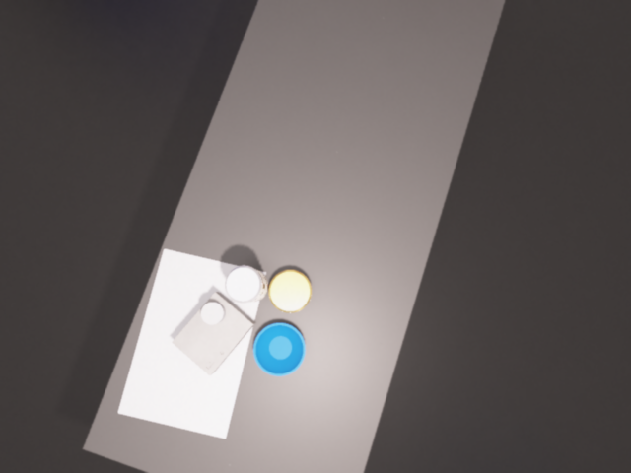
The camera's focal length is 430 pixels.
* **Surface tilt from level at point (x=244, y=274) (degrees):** 0°
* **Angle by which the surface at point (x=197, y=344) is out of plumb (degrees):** 90°
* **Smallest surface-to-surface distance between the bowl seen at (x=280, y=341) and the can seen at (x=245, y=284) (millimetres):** 54 mm
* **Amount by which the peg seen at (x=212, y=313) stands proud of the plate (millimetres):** 25 mm
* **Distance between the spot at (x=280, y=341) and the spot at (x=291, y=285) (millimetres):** 118 mm
